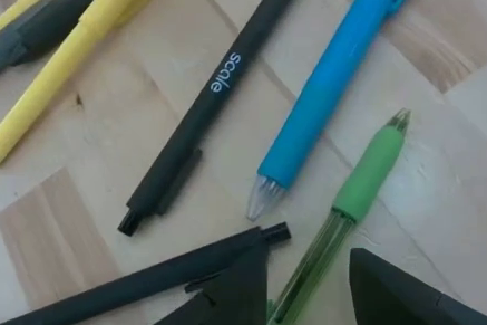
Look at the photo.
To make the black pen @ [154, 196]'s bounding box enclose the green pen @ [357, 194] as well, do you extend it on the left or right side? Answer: Right.
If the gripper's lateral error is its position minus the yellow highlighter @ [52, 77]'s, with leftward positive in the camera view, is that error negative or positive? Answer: Negative.
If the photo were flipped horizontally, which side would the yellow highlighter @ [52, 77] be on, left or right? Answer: Right.
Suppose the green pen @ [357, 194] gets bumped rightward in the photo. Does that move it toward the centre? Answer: No.
